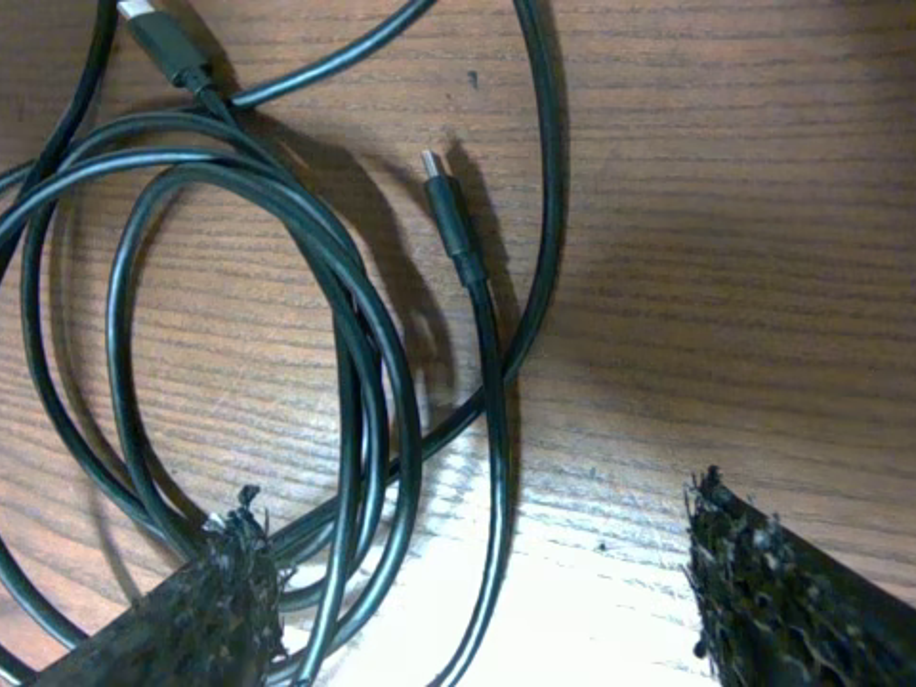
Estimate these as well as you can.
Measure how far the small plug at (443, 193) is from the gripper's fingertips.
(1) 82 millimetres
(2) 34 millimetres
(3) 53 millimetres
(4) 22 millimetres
(1)
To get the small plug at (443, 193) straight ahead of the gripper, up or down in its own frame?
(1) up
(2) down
(1)
